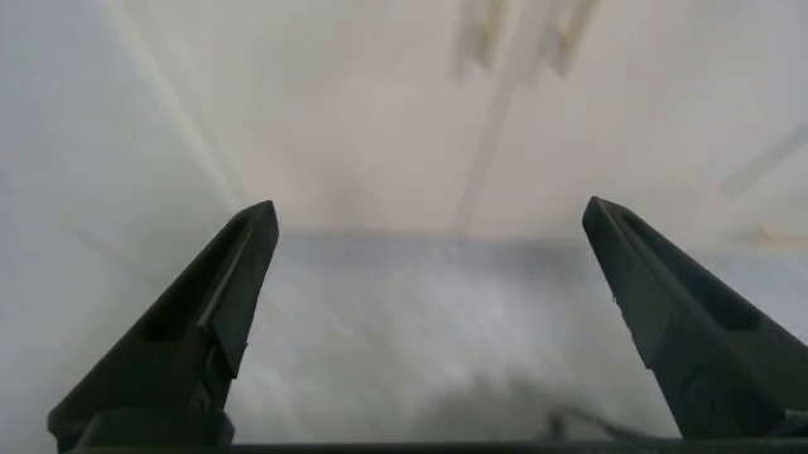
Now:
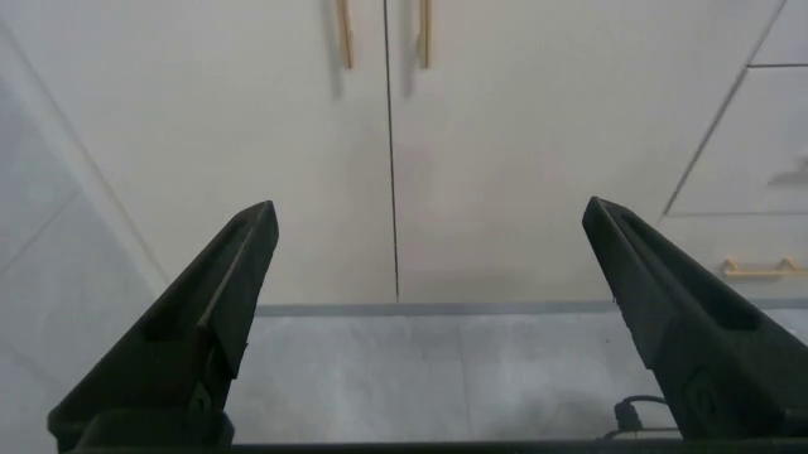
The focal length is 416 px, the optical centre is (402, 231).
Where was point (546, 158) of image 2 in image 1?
[629, 137]
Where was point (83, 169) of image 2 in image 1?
[194, 116]
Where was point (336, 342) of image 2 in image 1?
[392, 256]
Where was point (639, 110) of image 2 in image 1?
[731, 107]
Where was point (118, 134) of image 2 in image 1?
[234, 90]
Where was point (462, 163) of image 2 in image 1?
[552, 136]
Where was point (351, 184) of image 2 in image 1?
[444, 145]
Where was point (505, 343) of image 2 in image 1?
[538, 266]
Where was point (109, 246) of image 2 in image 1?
[209, 179]
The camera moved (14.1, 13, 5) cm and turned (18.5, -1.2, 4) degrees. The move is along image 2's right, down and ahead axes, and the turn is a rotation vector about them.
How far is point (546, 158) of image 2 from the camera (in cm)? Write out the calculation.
Same point in image 1: (629, 137)
Lens distortion: small
Corrected for the turn = (629, 137) rotated by (-18.5, 1.2, -4) degrees = (632, 257)
Parallax in y = 257 - 158 = 99 px
Pixels from centre = 257 - 231 = 26 px
Depth = (focal length * move down - pixels from centre * move ahead) / parallax = (416 * 13 - 26 * 5) / 99 = (5408 - 130) / 99 = 5278 / 99 = 53.3 cm
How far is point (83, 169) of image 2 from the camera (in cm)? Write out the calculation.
Same point in image 1: (194, 116)
Lens distortion: small
Corrected for the turn = (194, 116) rotated by (-18.5, 1.2, -4) degrees = (208, 267)
Parallax in x = 208 - 83 = 125 px
Pixels from centre = 208 - 402 = -194 px
Depth = (focal length * move right - pixels from centre * move ahead) / parallax = (416 * 14.1 - (-194) * 5) / 125 = (5865.6 - (-970)) / 125 = 6835.6 / 125 = 54.7 cm
